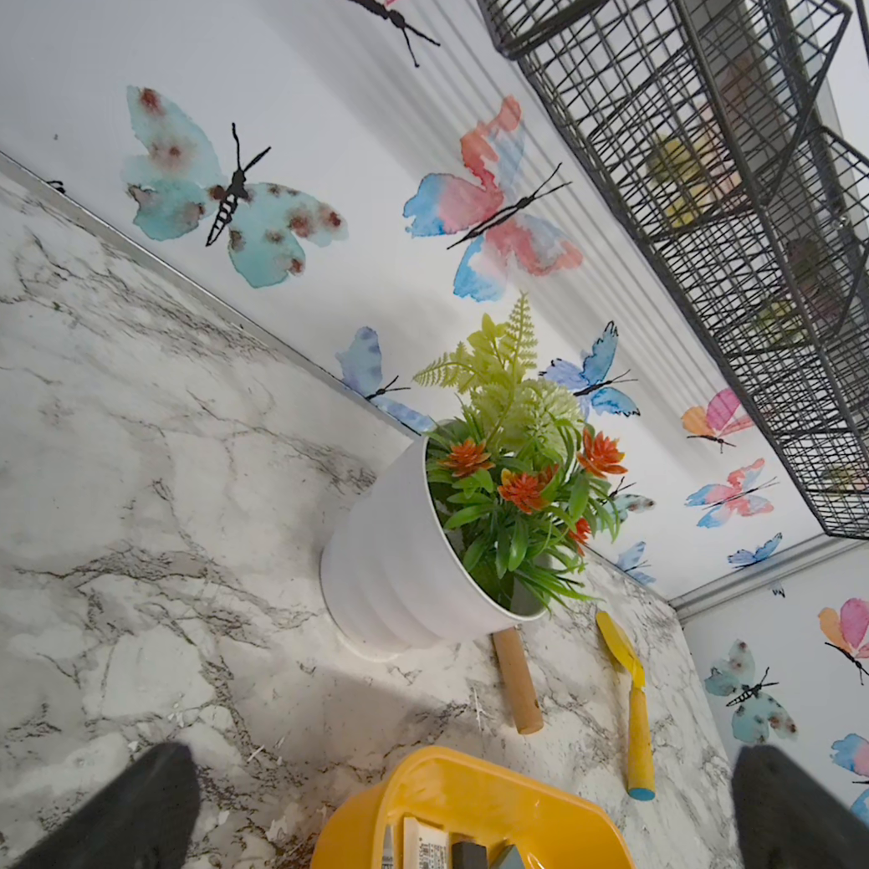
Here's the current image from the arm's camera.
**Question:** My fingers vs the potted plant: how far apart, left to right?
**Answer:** 0.6 inches right, approximately.

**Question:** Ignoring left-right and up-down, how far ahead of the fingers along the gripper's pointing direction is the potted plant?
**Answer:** Still 8.7 inches.

